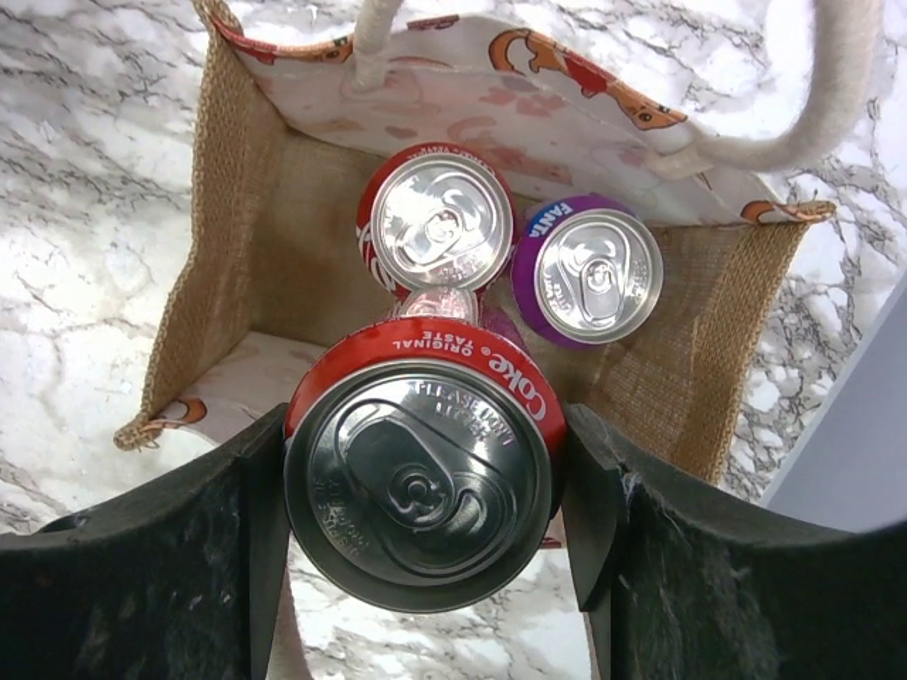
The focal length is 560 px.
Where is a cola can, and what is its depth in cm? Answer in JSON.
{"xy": [435, 206], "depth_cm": 20.8}
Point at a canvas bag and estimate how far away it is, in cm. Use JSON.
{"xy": [298, 126], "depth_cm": 26.6}
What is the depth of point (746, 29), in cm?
32.4
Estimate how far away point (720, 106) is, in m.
0.331
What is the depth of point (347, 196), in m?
0.308
